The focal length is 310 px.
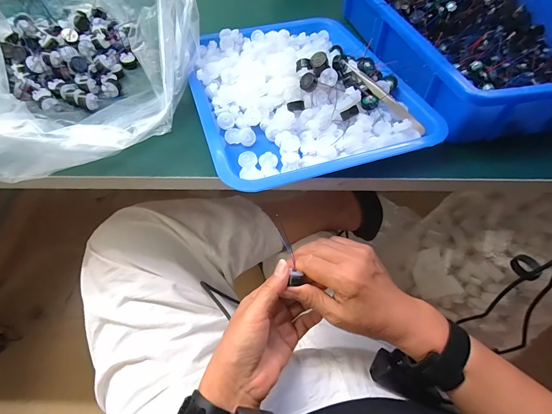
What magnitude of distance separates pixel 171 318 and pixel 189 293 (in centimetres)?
3.9

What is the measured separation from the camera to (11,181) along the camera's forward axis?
33.4cm

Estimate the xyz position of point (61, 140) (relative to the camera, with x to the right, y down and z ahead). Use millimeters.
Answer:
(-205, -64, 295)

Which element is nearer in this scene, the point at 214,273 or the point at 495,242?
the point at 214,273

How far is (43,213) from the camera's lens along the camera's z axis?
1.130m

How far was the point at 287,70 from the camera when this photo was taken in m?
0.399

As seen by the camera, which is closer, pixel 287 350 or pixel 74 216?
pixel 287 350

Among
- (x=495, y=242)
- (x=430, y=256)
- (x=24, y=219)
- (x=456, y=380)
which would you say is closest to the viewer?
(x=456, y=380)

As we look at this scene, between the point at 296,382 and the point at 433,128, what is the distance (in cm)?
31.6

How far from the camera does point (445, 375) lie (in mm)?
280

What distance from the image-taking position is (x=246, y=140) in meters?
0.356

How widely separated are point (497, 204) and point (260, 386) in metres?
0.537

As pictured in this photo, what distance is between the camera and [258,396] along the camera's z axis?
0.270 m

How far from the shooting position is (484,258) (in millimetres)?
556

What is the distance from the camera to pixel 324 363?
349 mm

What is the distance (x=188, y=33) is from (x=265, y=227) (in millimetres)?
296

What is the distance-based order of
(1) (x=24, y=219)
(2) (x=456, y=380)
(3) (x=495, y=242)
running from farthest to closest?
(1) (x=24, y=219) > (3) (x=495, y=242) > (2) (x=456, y=380)

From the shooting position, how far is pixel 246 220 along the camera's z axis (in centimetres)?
49.4

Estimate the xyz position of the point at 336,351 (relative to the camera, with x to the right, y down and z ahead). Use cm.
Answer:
(7.3, 17.5, 37.2)

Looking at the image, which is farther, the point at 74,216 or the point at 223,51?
the point at 74,216

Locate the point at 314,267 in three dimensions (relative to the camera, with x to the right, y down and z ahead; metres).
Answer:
(0.036, 0.058, 0.294)

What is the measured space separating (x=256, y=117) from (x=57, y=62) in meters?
0.302

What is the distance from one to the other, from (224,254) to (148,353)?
0.527 ft
